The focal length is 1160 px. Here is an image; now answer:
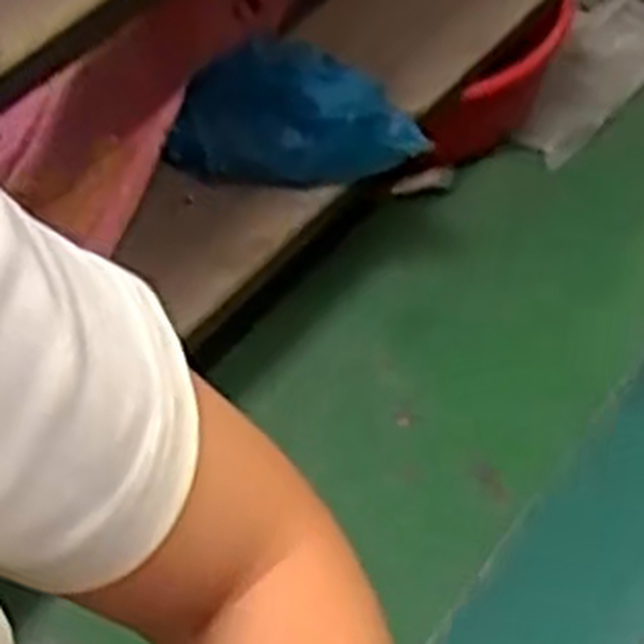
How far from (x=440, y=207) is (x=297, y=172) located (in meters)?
0.305

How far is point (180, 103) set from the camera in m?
1.339

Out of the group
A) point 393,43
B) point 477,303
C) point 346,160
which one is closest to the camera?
point 346,160

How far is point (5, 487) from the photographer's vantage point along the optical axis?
273 millimetres

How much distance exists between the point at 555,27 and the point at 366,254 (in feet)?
1.154

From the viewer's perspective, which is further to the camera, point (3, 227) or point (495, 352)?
point (495, 352)

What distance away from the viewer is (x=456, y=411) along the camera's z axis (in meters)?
1.285

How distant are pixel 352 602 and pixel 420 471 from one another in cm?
90.3

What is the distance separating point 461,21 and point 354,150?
23.09 inches

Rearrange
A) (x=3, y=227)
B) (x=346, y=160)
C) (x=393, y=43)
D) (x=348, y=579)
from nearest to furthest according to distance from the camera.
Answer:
(x=3, y=227)
(x=348, y=579)
(x=346, y=160)
(x=393, y=43)

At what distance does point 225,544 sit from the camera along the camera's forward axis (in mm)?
346

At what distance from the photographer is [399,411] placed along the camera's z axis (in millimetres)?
1322

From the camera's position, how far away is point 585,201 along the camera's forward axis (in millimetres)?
1490

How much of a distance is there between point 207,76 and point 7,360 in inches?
42.78

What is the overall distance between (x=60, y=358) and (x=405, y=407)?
1061 mm

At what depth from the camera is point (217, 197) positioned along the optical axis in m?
1.333

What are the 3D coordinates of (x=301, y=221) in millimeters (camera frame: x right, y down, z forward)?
(-21, -105, 1256)

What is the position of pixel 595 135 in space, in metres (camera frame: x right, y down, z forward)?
(0.379, -0.255, 1.633)

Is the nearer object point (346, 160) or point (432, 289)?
point (346, 160)

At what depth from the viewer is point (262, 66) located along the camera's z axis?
1.267 metres

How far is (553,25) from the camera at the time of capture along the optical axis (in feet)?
4.638

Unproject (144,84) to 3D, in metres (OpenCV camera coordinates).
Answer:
(-0.196, -0.260, 1.334)

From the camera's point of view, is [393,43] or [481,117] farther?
[393,43]
